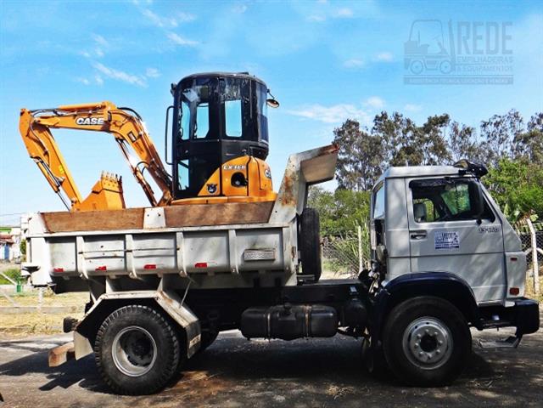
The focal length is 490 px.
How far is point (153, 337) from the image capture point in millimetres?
5883

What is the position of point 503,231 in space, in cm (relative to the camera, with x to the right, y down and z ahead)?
(277, 33, 581)

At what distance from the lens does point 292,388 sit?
18.9ft

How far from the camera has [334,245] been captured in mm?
15023

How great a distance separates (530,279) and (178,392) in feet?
37.0

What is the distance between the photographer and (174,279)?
632 cm

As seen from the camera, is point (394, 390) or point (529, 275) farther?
point (529, 275)

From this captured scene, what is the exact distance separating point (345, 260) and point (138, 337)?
970 centimetres

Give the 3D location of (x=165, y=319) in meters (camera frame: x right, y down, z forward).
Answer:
(-1.31, 1.42, 5.99)

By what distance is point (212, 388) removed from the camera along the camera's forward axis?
5.98 meters

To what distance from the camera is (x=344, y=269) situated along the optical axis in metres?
14.9

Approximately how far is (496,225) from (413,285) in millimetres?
1245

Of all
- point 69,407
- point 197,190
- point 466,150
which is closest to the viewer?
point 69,407

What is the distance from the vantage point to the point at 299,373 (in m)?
6.45

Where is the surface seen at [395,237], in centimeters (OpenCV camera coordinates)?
(151, 41, 590)

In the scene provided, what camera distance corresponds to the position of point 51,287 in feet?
21.1

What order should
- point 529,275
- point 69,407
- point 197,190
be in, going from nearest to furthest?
point 69,407, point 197,190, point 529,275

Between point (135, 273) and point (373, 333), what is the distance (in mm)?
3015

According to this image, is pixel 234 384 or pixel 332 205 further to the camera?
pixel 332 205

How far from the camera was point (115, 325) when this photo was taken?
5938 mm

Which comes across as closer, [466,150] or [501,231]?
[501,231]

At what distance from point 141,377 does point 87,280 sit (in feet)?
4.89

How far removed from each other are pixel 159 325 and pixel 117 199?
2427 millimetres
